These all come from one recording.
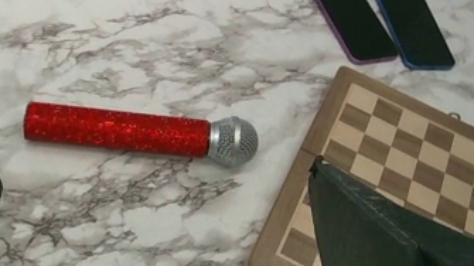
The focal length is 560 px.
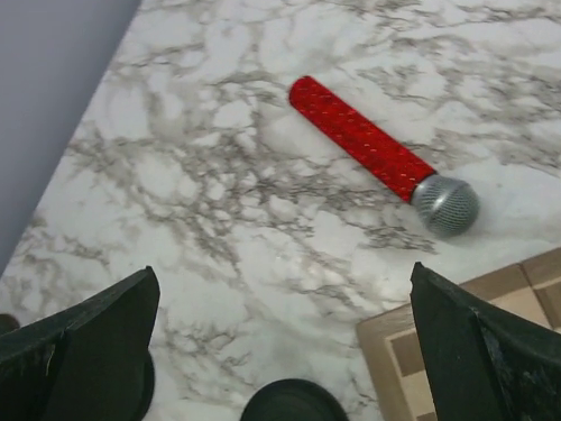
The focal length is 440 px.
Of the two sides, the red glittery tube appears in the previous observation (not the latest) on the left.
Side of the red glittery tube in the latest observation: right.
